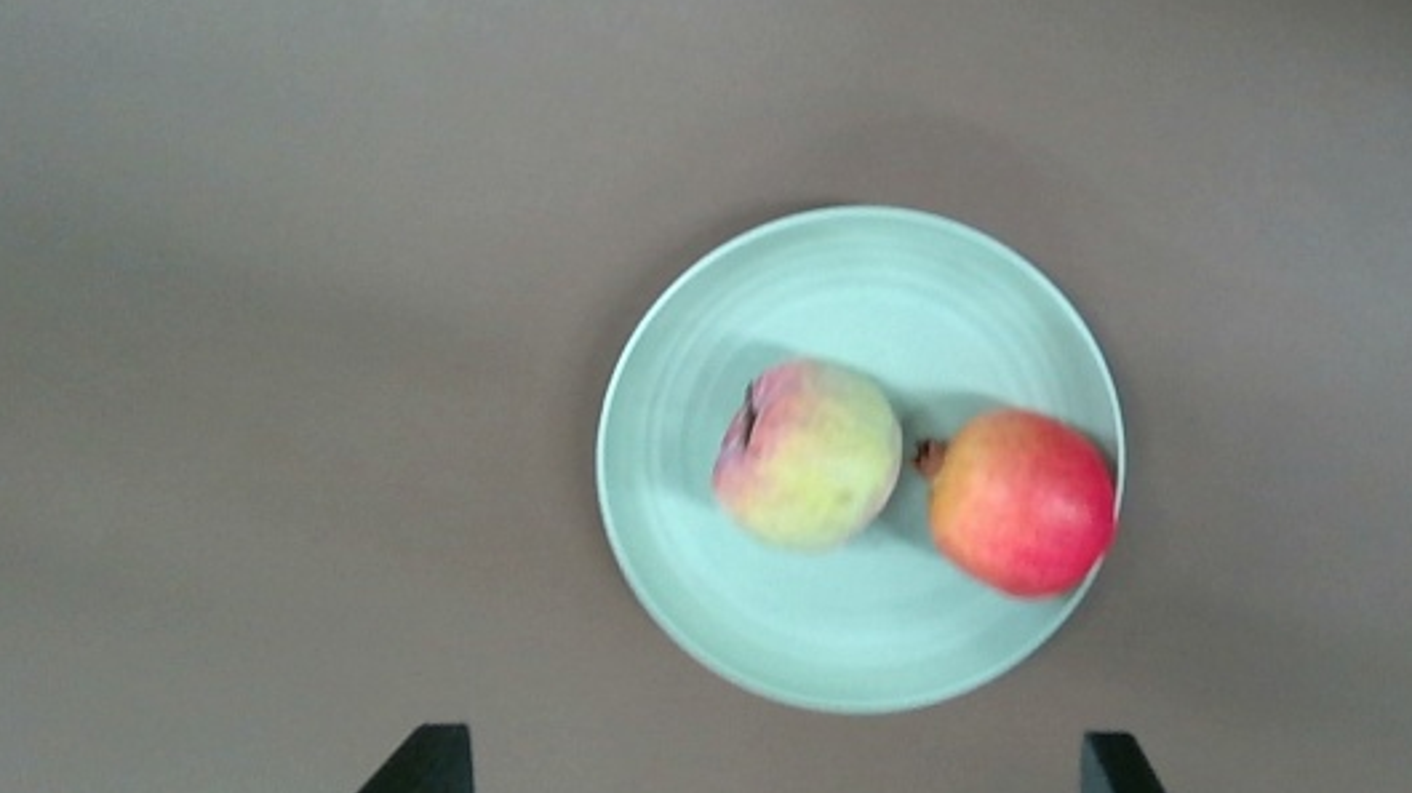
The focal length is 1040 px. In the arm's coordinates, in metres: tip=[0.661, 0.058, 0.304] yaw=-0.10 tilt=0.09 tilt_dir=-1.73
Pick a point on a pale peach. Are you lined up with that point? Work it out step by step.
Pale peach: at (810, 455)
Where the gripper would land: (823, 409)
Gap right in the image ≈ -0.005 m
Gap up in the image ≈ -0.016 m
Image right, in the arm's axes = (cos(yaw), sin(yaw)) = (cos(-0.10), sin(-0.10)) = (0.995, -0.100)
Image up, in the arm's axes = (-sin(yaw), cos(yaw)) = (0.100, 0.995)
Move = gap right × image right + gap up × image up = -0.005 × (0.995, -0.100) + (-0.016) × (0.100, 0.995) = (-0.007, -0.015) m
Goal = tip + move = (0.661, 0.058) + (-0.007, -0.015) = (0.654, 0.043) m
Length of the move = √((-0.007)² + (-0.015)²) = 0.017 m
Lined up (within 0.02 m)? 0.017 < 0.02, so yes
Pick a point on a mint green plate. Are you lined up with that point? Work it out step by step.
Mint green plate: at (850, 642)
Where the gripper would land: (823, 409)
Gap right in the image ≈ 0.008 m
Gap up in the image ≈ -0.123 m
Image right, in the arm's axes = (cos(yaw), sin(yaw)) = (cos(-0.10), sin(-0.10)) = (0.995, -0.100)
Image up, in the arm's axes = (-sin(yaw), cos(yaw)) = (0.100, 0.995)
Move = gap right × image right + gap up × image up = 0.008 × (0.995, -0.100) + (-0.123) × (0.100, 0.995) = (-0.004, -0.123) m
Goal = tip + move = (0.661, 0.058) + (-0.004, -0.123) = (0.657, -0.065) m
Length of the move = √((-0.004)² + (-0.123)²) = 0.123 m
Lined up (within 0.02 m)? 0.123 ≥ 0.02, so no
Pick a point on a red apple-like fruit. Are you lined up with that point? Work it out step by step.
Red apple-like fruit: at (1023, 497)
Where the gripper would land: (823, 409)
Gap right in the image ≈ 0.078 m
Gap up in the image ≈ -0.038 m
Image right, in the arm's axes = (cos(yaw), sin(yaw)) = (cos(-0.10), sin(-0.10)) = (0.995, -0.100)
Image up, in the arm's axes = (-sin(yaw), cos(yaw)) = (0.100, 0.995)
Move = gap right × image right + gap up × image up = 0.078 × (0.995, -0.100) + (-0.038) × (0.100, 0.995) = (0.074, -0.046) m
Goal = tip + move = (0.661, 0.058) + (0.074, -0.046) = (0.735, 0.012) m
Length of the move = √(0.074² + (-0.046)²) = 0.087 m
Lined up (within 0.02 m)? 0.087 ≥ 0.02, so no
